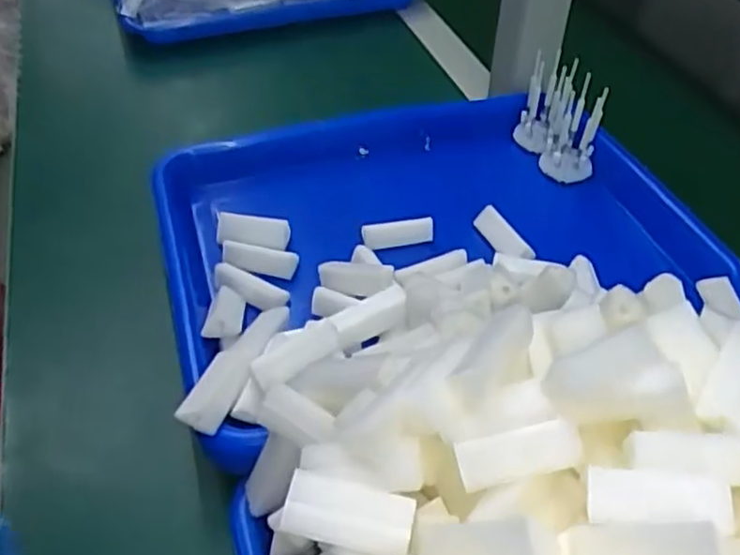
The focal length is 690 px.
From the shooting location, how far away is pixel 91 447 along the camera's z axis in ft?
2.819

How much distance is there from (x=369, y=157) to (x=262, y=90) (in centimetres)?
23.8

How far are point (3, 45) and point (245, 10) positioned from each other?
1.136 metres

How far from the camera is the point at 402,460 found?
0.255 meters

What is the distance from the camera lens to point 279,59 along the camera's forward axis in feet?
2.357

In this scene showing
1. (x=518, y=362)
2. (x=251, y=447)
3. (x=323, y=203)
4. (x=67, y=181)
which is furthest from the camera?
(x=67, y=181)

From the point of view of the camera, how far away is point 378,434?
25.8cm

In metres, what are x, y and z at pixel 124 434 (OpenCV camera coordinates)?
(-0.296, 0.188, 0.859)

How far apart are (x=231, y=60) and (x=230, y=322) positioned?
422mm

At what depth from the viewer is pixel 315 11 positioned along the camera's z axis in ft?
2.491

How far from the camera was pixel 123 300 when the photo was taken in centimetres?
82.9

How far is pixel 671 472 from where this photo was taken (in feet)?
0.761

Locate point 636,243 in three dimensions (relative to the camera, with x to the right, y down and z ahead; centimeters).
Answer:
(20.8, -2.7, 52.7)

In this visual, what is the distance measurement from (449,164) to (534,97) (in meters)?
0.085

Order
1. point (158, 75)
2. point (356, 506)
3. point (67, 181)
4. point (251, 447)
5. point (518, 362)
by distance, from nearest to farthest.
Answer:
point (356, 506)
point (518, 362)
point (251, 447)
point (158, 75)
point (67, 181)

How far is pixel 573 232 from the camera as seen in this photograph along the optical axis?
0.552 m

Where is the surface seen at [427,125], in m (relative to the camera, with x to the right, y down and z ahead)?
(0.046, -0.122, 0.541)

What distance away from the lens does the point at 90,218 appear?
815mm

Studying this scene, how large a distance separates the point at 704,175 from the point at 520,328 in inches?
68.17

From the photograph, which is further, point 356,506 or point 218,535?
point 218,535

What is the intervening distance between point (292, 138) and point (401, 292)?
0.598ft

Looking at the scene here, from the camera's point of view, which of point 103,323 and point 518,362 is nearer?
point 518,362

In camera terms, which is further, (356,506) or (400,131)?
(400,131)
